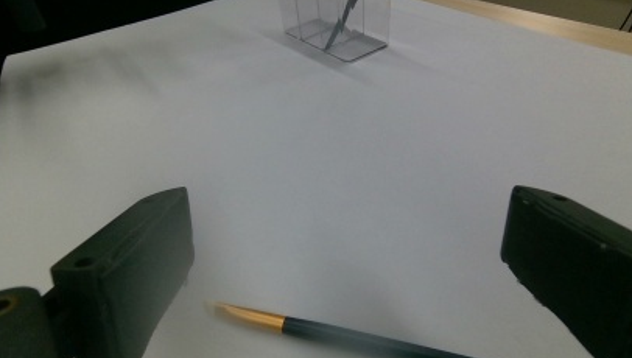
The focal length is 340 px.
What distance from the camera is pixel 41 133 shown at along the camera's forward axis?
30.8 centimetres

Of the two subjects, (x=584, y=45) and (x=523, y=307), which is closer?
(x=523, y=307)

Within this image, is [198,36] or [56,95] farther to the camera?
[198,36]

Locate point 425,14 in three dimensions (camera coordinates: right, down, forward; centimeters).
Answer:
(13.0, -19.5, 39.9)

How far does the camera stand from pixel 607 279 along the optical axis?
0.062 meters

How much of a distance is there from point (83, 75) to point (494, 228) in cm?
44.6

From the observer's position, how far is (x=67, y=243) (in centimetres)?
20.8

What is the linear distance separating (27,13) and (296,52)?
10.88 inches

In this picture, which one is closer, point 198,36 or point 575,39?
point 575,39

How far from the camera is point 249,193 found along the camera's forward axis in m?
0.221

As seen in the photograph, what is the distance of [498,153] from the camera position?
220 mm

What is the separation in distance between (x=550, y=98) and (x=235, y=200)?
0.245 meters

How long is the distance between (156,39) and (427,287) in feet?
1.486

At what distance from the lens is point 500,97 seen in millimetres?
265

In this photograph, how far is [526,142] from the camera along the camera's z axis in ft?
0.736

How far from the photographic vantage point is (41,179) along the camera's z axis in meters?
0.258

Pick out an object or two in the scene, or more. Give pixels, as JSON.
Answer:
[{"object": "clear divided box", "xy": [338, 22]}]

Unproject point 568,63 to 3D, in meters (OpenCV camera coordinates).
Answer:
(0.219, -0.100, 0.290)
